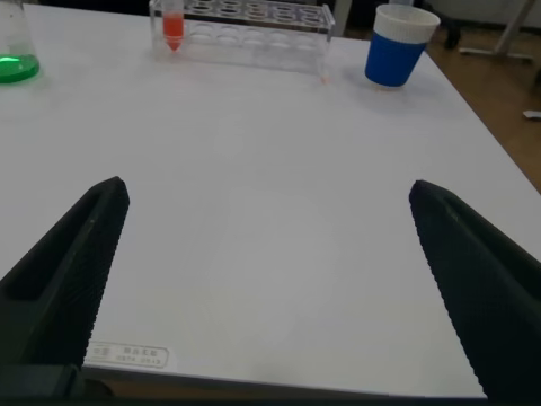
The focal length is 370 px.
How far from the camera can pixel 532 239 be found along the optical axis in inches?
13.38

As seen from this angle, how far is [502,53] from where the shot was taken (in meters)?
2.821

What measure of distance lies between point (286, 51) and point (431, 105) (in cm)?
20.7

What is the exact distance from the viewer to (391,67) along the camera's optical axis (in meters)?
0.492

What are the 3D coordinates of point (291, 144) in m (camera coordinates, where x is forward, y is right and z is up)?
(0.395, 0.021, 0.062)

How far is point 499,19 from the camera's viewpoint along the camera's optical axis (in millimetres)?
3331

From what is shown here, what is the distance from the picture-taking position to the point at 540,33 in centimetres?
344.5

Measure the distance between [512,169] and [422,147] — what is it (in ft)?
0.315

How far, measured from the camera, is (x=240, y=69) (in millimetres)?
511

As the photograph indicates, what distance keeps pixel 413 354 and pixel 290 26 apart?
0.457 m

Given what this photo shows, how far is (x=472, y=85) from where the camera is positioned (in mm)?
2411

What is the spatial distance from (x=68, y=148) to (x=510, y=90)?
9.089 ft

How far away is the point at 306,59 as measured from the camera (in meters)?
0.522

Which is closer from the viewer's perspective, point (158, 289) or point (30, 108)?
point (158, 289)

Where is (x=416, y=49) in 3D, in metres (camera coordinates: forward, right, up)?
(0.476, 0.183, 0.194)

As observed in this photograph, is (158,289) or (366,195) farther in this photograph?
(366,195)

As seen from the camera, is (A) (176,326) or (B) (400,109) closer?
(A) (176,326)

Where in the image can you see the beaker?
(2, 47)

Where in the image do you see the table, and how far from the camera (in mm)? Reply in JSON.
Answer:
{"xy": [257, 226], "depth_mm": 304}
